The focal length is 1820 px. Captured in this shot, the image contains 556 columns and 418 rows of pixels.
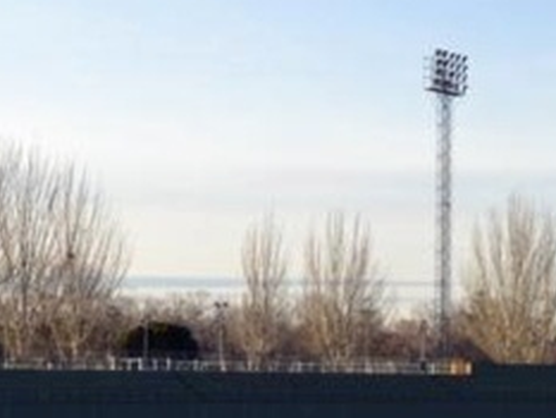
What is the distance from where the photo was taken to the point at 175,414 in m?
75.9

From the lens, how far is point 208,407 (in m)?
77.4

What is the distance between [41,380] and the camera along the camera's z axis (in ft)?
242

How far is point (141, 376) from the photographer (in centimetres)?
7926

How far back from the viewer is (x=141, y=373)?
79.7 metres
